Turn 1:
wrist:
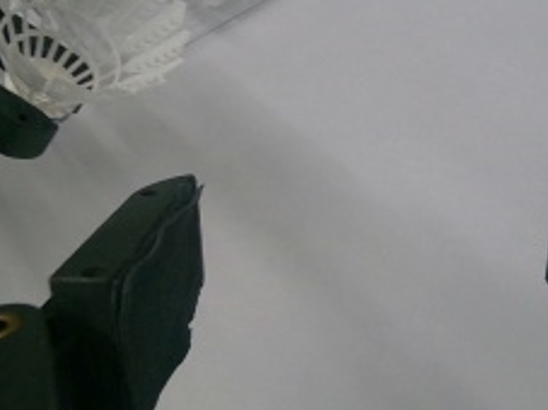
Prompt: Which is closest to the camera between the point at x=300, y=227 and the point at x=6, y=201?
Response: the point at x=300, y=227

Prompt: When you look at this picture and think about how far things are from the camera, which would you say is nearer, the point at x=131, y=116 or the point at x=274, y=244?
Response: the point at x=274, y=244

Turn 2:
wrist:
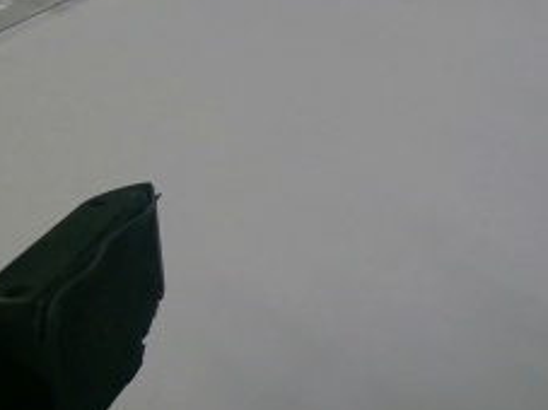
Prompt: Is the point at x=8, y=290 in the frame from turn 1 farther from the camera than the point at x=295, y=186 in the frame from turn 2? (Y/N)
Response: Y

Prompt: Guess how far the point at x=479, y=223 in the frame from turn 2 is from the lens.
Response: about 7.4 inches

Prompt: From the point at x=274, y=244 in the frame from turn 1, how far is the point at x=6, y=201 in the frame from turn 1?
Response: about 5.8 inches

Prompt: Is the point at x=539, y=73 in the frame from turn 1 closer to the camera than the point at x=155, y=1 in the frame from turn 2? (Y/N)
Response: Y

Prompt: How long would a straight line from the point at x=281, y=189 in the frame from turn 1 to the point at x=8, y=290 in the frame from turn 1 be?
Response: about 5.3 inches

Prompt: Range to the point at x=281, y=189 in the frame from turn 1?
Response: about 10.4 inches

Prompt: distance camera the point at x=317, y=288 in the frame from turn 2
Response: about 7.1 inches

